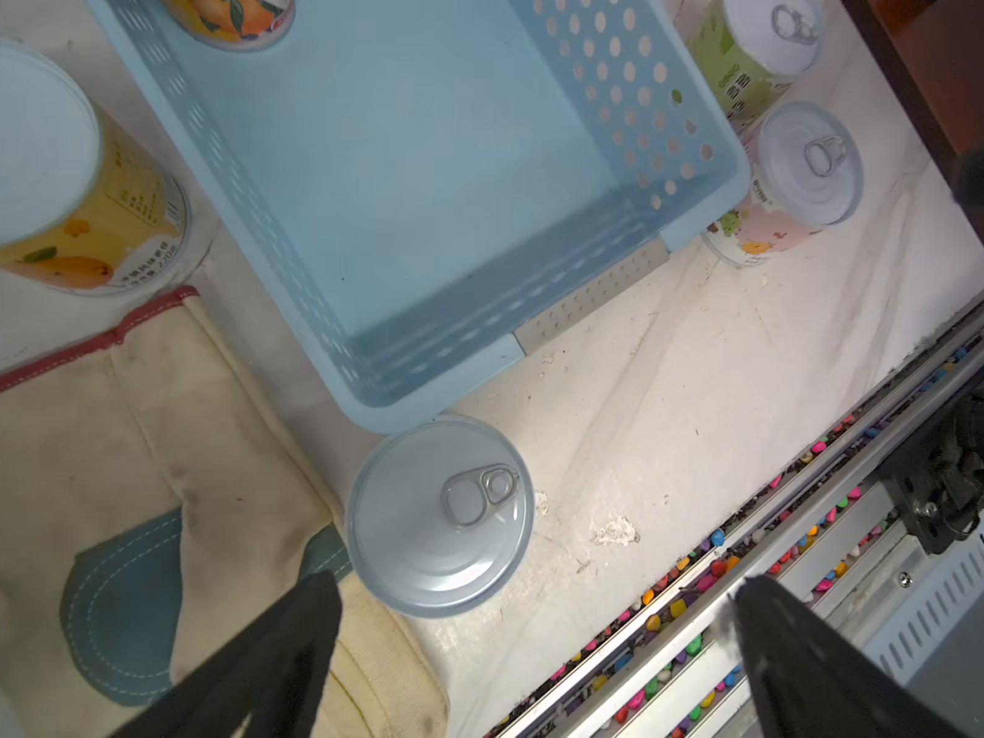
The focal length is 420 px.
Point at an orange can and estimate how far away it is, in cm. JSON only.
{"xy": [75, 211], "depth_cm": 15.1}
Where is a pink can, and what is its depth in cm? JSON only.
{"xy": [801, 149], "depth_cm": 24.6}
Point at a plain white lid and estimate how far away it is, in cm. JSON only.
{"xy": [784, 57], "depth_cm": 25.2}
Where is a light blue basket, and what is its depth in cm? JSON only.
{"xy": [432, 162], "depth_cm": 24.7}
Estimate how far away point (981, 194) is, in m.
0.128
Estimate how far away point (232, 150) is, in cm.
21.8
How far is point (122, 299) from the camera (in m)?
0.201
